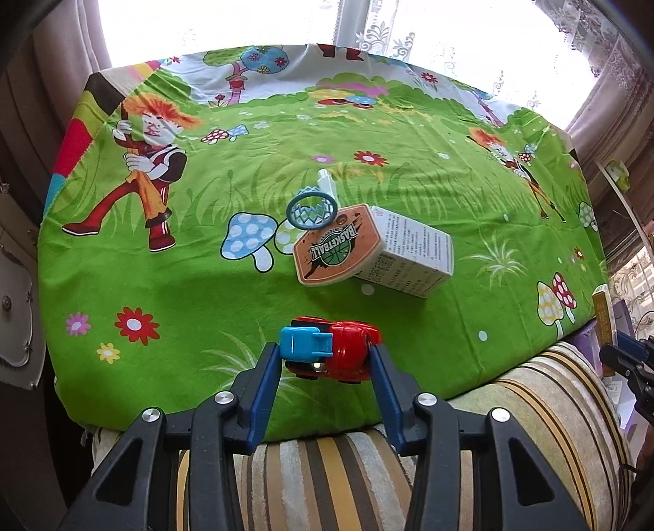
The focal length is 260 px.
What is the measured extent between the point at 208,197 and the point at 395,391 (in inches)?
8.98

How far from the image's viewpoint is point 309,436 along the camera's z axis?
0.142 m

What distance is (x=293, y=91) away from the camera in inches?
15.13

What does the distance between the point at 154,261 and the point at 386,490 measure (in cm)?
23.2

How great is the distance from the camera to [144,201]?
0.684 ft

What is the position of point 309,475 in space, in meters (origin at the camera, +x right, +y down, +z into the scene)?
(-0.009, 0.110, 0.102)

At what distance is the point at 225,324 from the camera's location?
0.167 meters

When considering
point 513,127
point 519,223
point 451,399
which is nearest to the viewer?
point 451,399

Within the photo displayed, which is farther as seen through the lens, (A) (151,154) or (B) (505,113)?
(B) (505,113)

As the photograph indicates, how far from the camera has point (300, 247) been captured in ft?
0.622

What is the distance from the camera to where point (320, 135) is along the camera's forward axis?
301 mm

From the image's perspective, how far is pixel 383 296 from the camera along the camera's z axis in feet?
0.633

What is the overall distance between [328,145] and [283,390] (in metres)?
0.268

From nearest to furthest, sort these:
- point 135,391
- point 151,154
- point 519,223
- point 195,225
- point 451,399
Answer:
1. point 135,391
2. point 451,399
3. point 195,225
4. point 151,154
5. point 519,223

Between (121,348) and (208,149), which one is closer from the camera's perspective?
(121,348)

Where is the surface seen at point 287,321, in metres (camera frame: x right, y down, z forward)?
(-0.027, 0.039, 0.175)

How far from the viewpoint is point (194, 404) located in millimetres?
134

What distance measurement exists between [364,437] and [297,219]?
15.3 centimetres

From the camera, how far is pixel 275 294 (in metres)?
0.183

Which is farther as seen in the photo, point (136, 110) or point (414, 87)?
point (414, 87)

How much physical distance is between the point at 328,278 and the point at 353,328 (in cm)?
5.7

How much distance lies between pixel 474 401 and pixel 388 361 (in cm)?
11.1

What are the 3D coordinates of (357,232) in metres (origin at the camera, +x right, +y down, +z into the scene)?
(0.020, -0.022, 0.167)
